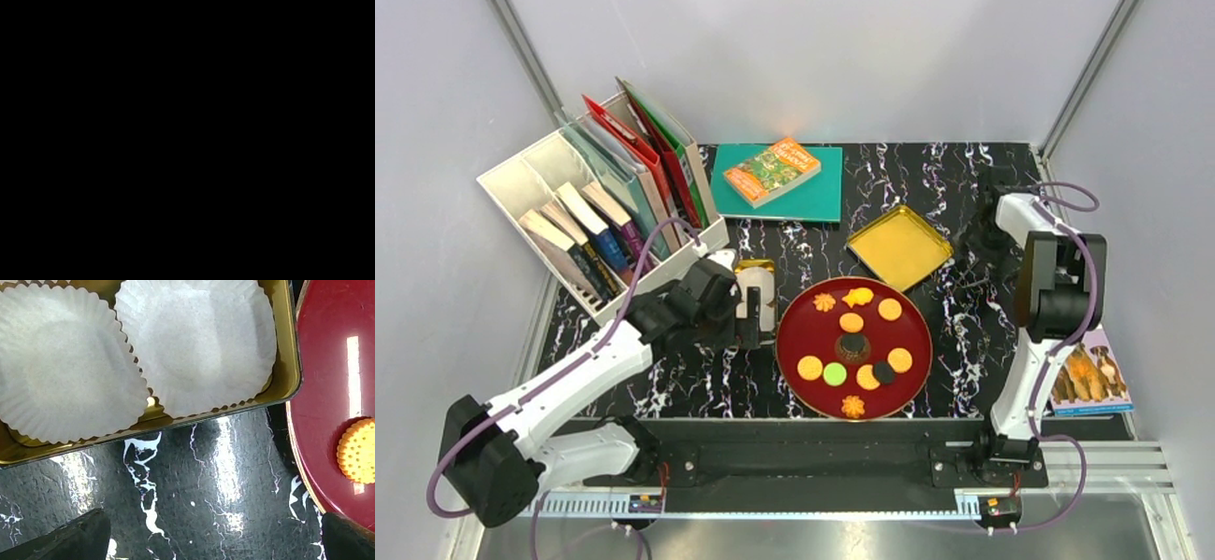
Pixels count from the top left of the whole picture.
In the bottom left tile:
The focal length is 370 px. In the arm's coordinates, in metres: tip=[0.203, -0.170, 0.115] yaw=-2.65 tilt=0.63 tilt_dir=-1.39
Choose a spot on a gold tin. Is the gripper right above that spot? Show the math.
Gold tin: pixel (288, 337)
Where the gripper would land: (185, 458)
Error right in the picture ≈ 0.052 m
Error up in the picture ≈ 0.076 m
Picture right, in the arm's axes = (cos(yaw), sin(yaw)) = (cos(-2.65), sin(-2.65)) = (-0.882, -0.472)
Picture up, in the arm's axes = (-sin(yaw), cos(yaw)) = (0.472, -0.882)
Move = error right × picture right + error up × picture up = 0.052 × (-0.882, -0.472) + 0.076 × (0.472, -0.882) = (-0.010, -0.092) m
Goal = tip + move = (0.203, -0.170) + (-0.010, -0.092) = (0.193, -0.262) m
Distance to move = √((-0.010)² + (-0.092)²) = 0.093 m
Lined up (within 0.02 m)? 0.093 ≥ 0.02, so no
